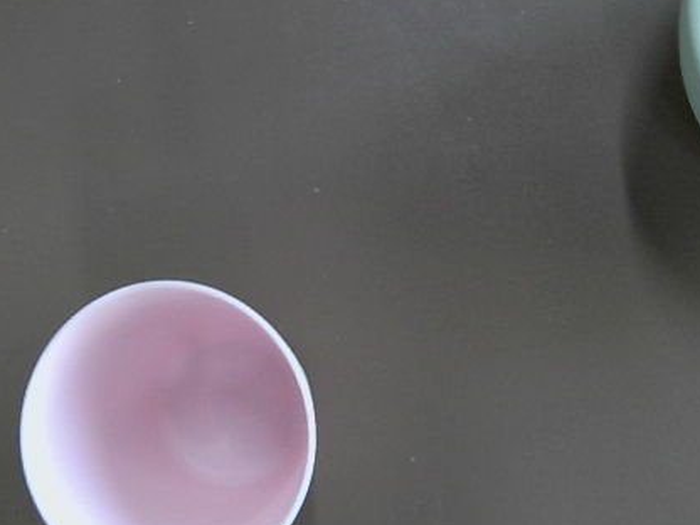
The distance between the camera and point (x=153, y=453) comes out to 10.6 inches.
Measured from the camera, point (x=285, y=317) is 10.9 inches away.
In camera coordinates, point (x=606, y=79) has a depth of 11.0 inches.
Point (x=68, y=103) lies at roughly 11.5 inches from the camera.
From where the picture was taken, point (x=377, y=118) is about 11.1 inches away.
Point (x=298, y=520) sits 10.7 inches from the camera.
